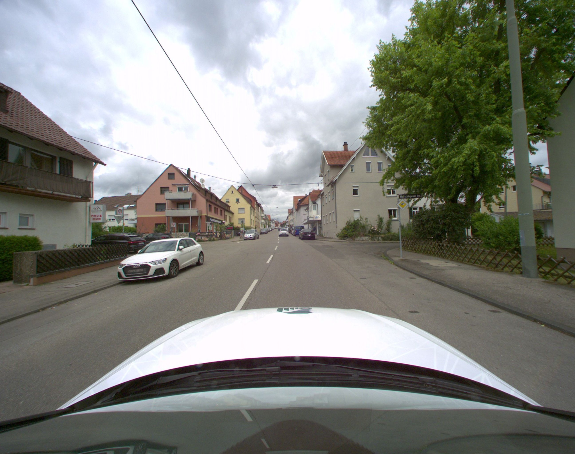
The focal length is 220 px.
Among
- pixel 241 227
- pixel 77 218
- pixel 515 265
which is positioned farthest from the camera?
pixel 241 227

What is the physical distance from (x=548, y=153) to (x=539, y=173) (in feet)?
6.37

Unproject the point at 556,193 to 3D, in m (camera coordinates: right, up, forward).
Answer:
(12.41, 1.50, 10.08)

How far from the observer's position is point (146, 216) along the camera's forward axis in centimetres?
3628

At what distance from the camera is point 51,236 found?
11.1 m

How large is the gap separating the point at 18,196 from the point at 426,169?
789 inches

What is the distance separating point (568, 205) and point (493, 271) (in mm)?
7201

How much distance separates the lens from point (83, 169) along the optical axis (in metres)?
12.9

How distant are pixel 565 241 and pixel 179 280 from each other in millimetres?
16577

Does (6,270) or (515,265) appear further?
(6,270)

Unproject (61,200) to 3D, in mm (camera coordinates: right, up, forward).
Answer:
(-12266, 1322, 11451)

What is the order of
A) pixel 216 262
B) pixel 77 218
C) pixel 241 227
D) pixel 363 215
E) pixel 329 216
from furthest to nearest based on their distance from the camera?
1. pixel 241 227
2. pixel 329 216
3. pixel 363 215
4. pixel 77 218
5. pixel 216 262

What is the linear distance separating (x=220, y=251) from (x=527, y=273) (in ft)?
54.9

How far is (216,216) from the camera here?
43.1m

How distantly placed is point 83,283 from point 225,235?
25.8m

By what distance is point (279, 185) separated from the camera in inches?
775

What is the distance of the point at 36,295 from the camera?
20.4 feet

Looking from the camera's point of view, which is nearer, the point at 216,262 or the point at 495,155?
the point at 495,155

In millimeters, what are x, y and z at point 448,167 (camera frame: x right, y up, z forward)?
(6660, 2442, 9100)

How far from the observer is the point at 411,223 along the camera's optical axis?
11.8 metres

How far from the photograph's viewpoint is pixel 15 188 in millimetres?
9187

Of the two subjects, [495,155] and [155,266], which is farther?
[495,155]

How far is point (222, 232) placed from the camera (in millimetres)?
32463
